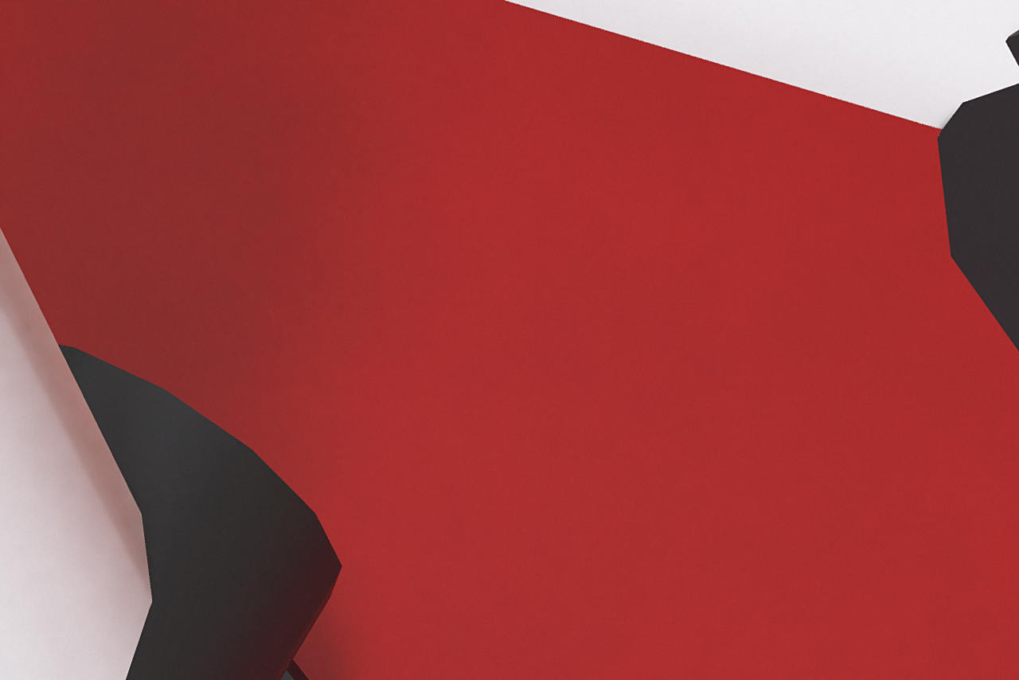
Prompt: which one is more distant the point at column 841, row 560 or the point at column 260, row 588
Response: the point at column 841, row 560

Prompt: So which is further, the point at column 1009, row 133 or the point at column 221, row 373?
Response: the point at column 221, row 373

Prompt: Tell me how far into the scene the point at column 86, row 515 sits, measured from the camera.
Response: 51.1 centimeters

